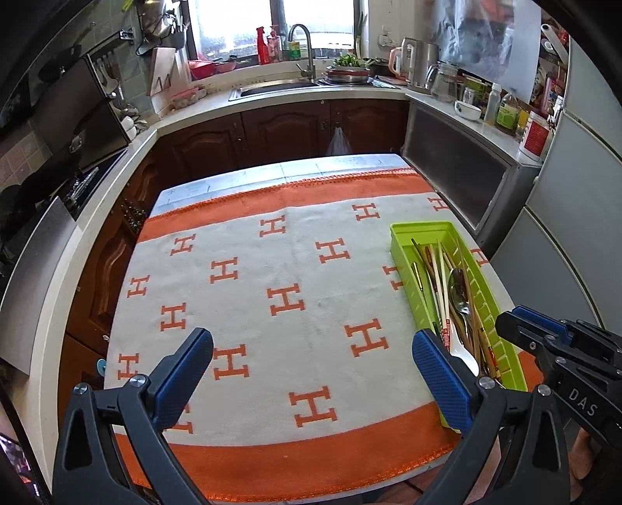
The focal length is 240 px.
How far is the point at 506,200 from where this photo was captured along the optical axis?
0.536 m

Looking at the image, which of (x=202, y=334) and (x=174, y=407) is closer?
(x=174, y=407)

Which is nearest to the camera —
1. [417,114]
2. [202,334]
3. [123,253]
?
[202,334]

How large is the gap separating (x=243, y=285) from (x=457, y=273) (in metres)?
0.312

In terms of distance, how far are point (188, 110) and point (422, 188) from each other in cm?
99.6

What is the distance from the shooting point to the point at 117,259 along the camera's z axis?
0.456 m

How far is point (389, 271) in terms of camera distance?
344 millimetres

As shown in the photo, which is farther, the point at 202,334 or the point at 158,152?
the point at 158,152

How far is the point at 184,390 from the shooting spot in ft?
0.258

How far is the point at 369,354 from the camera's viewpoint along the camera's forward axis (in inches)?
10.59

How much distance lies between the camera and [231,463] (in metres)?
0.188

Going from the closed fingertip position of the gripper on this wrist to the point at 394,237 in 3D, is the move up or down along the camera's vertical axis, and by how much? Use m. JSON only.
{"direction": "up", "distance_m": 0.073}

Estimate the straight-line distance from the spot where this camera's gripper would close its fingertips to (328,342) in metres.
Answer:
0.165

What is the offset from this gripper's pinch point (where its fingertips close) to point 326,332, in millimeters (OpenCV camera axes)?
(21, 51, 161)

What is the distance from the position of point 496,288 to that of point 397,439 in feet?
0.940

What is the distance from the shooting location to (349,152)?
978 mm

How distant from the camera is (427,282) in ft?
1.061

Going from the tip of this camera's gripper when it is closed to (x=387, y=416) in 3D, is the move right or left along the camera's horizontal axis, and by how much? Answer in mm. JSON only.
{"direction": "right", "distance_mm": 87}

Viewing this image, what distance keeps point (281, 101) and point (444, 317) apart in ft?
2.946

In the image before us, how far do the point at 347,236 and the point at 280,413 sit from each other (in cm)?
28.4

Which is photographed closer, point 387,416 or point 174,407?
point 174,407

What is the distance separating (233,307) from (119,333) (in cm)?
21.5

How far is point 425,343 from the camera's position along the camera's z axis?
0.098 meters

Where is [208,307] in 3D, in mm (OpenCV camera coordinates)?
(-146, 62, 319)

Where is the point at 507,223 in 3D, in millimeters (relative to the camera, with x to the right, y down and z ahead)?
(659, -133, 586)

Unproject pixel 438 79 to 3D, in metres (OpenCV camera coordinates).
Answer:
(0.567, -0.816, 0.701)

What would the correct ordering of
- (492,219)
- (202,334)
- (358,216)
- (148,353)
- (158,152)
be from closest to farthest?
(202,334), (148,353), (358,216), (492,219), (158,152)
